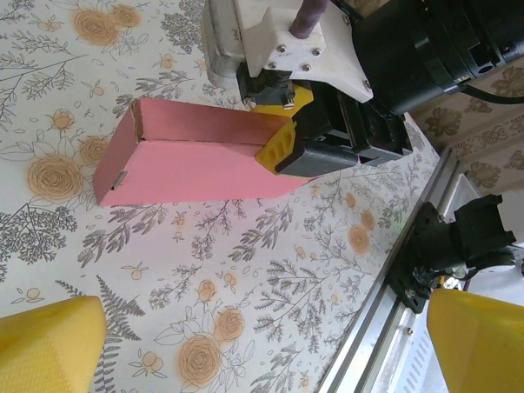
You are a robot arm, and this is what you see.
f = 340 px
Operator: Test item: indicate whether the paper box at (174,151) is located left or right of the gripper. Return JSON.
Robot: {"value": "left"}
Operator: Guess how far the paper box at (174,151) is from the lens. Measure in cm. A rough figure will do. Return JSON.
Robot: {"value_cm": 21}
